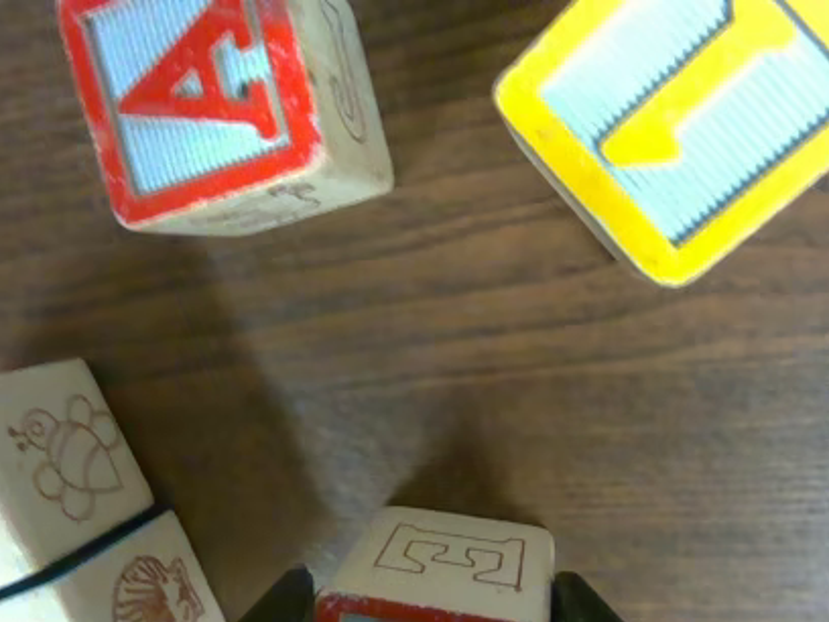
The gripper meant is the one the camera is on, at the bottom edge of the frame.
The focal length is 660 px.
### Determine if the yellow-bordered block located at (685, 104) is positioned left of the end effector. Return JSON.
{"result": false}

